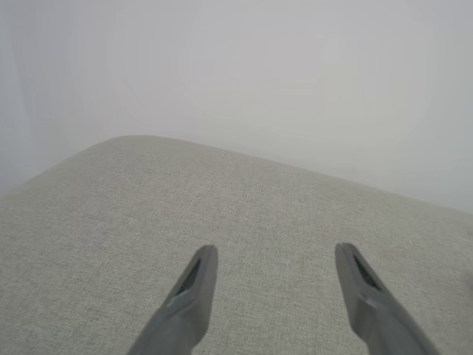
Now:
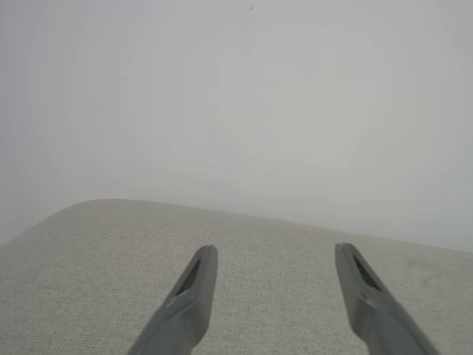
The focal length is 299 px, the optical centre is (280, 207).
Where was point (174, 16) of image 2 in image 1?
out of view
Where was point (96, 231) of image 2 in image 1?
[139, 166]
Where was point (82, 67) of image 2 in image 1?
out of view
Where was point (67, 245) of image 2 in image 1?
[110, 176]
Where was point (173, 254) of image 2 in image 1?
[219, 197]
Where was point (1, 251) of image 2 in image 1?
[44, 177]
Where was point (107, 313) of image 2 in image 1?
[155, 250]
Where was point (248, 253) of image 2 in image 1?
[298, 204]
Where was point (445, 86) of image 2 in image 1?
out of view
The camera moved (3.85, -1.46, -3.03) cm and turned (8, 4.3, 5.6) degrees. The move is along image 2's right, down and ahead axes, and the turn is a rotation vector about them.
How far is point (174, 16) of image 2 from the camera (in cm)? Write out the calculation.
In image 1: out of view, so can't triangulate
Depth ≈ 52.2 cm
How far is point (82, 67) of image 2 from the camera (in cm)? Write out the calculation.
In image 1: out of view, so can't triangulate
Depth ≈ 55.4 cm
